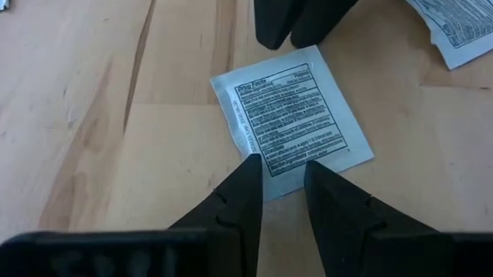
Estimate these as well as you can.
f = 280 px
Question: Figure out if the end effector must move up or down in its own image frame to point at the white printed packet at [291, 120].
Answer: Up.

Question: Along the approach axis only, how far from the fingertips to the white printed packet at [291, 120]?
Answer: 1.6 cm.

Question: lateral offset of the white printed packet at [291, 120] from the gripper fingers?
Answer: 0.3 cm to the right.

